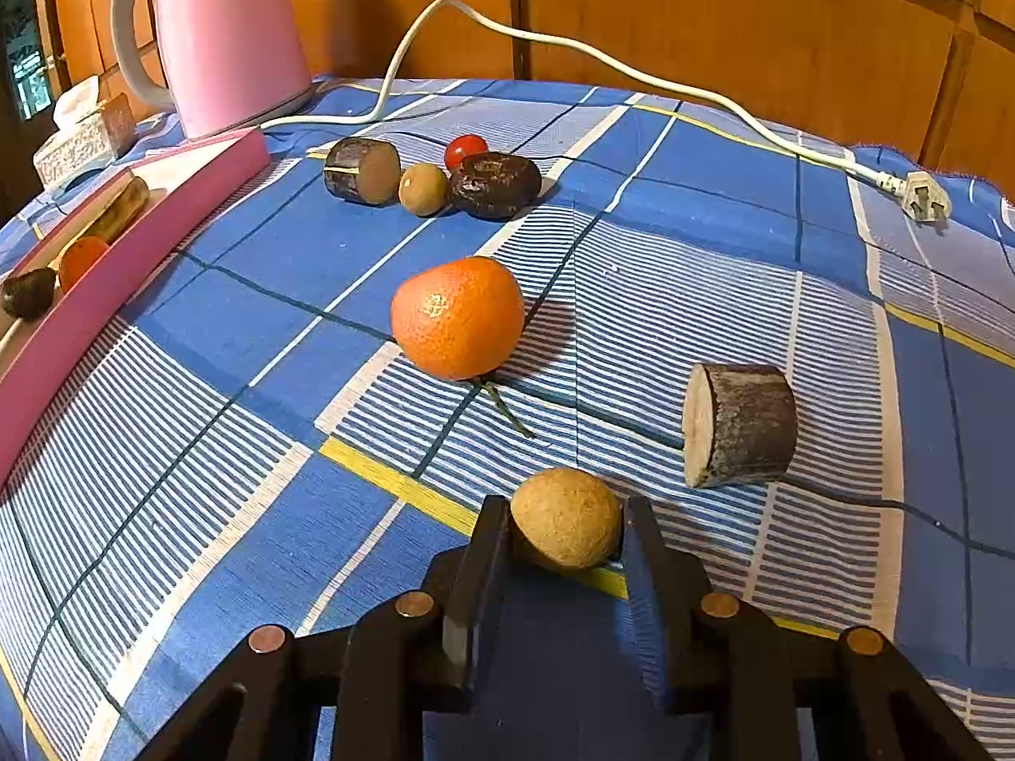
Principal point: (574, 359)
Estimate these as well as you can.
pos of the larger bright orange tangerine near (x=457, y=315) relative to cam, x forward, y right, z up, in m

(0.133, -0.030, 0.018)

